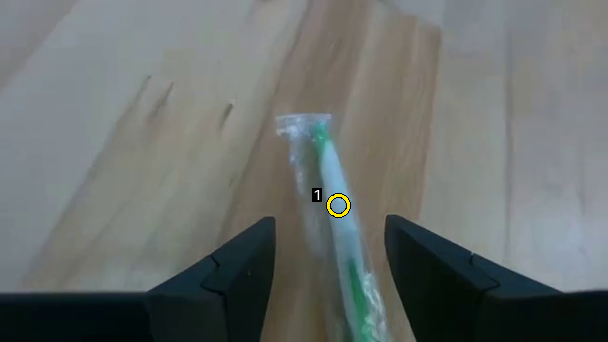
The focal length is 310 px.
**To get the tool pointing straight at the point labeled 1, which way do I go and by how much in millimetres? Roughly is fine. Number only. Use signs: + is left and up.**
(-3, +0)

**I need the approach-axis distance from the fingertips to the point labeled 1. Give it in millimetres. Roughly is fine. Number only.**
17

